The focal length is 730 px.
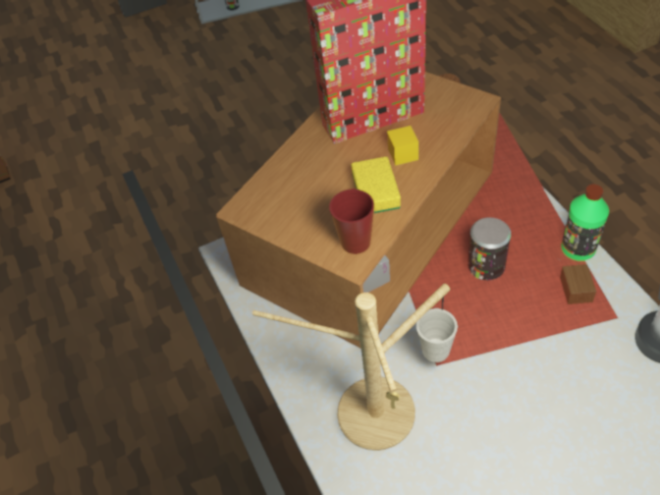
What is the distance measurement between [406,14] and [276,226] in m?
0.422

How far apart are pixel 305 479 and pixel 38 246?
1275mm

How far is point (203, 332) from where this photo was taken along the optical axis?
3.586 ft

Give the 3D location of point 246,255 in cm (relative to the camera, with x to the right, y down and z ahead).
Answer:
(-15.3, 1.5, 133.5)

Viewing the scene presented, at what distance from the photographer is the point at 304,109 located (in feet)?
9.376

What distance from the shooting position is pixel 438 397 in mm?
1264

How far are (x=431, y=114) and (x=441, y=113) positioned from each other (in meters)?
0.019

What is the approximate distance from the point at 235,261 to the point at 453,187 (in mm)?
502

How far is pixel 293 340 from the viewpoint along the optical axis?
4.478 feet

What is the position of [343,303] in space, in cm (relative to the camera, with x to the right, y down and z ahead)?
(2.3, 9.7, 124.9)

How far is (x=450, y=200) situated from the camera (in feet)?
5.026

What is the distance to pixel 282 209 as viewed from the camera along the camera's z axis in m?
1.286

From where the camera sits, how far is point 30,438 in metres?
2.087

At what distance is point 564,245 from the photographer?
1.416 m

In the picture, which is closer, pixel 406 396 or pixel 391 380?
pixel 391 380

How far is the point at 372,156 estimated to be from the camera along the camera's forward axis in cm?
134.8

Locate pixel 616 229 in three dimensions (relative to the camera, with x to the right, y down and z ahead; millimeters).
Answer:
(940, -60, 2351)

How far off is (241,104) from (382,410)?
6.346 feet

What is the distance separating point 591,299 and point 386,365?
58.2 cm
